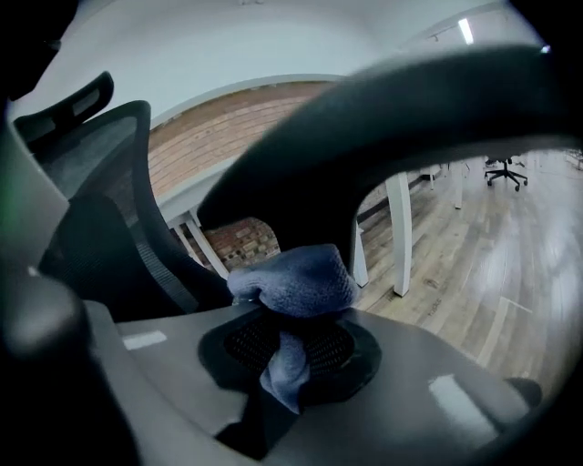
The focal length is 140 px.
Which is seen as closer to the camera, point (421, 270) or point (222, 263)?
point (421, 270)

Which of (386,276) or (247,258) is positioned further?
(247,258)

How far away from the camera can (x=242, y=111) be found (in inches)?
28.92

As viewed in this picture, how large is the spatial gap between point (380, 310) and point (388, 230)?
708 mm

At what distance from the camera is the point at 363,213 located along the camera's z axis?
126.7 centimetres

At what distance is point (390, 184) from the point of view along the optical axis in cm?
35.2

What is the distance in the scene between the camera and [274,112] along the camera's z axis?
0.801 meters

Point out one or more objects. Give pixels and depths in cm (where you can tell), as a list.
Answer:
- blue cloth (299,279)
- white table leg (397,227): 40.3 cm
- wood floor (493,246)

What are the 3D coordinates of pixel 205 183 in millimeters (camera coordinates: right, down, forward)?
(-242, -137, 325)

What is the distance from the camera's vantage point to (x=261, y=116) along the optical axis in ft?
2.571

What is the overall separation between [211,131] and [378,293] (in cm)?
138.9

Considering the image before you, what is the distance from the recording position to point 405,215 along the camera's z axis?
1.200 feet

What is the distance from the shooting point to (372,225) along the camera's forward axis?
114.8 centimetres

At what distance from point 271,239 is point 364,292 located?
2.316 ft

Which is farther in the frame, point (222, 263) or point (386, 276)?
point (222, 263)

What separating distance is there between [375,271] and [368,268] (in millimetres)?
48

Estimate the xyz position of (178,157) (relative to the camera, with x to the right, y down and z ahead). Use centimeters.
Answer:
(-77.0, -50.7, 67.8)

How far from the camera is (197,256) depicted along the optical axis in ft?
2.476
